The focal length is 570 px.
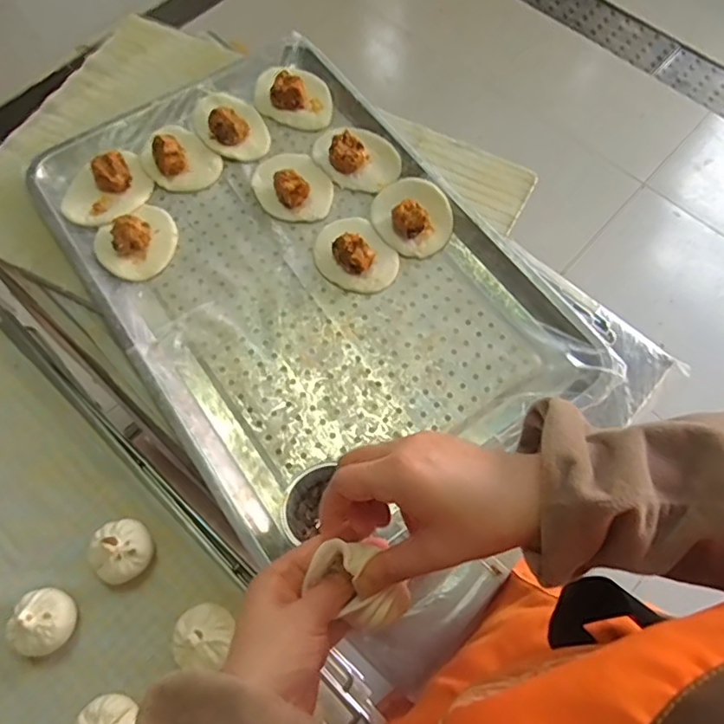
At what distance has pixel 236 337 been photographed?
0.585 m

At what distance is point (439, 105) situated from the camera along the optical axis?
5.970 feet

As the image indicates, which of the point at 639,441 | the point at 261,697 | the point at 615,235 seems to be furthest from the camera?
the point at 615,235

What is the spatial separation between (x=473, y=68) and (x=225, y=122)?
126.6 centimetres

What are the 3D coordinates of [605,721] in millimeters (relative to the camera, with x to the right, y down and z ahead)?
(92, 135, 214)

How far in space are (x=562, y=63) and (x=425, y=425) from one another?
1.514 m

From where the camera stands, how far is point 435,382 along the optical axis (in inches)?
22.62

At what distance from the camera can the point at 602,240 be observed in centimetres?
159.1

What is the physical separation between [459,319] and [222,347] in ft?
0.810

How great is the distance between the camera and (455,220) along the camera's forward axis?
2.069ft

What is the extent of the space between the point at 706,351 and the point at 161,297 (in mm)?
1494

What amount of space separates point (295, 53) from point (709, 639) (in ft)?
2.361

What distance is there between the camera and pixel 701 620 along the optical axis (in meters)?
0.247

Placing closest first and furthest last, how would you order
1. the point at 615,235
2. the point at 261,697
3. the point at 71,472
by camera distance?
the point at 261,697 → the point at 71,472 → the point at 615,235

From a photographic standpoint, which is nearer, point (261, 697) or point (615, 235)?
point (261, 697)

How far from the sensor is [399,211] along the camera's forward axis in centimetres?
60.9

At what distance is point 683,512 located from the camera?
29.2cm

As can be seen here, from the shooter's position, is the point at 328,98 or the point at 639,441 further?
the point at 328,98

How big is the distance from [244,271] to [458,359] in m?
0.246

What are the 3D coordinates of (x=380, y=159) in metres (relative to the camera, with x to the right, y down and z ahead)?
(0.021, -0.232, 0.653)

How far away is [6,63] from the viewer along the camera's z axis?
186.7 centimetres

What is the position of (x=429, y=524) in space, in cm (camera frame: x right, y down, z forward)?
(3.7, 8.8, 30.9)

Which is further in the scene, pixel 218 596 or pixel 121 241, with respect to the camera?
pixel 121 241
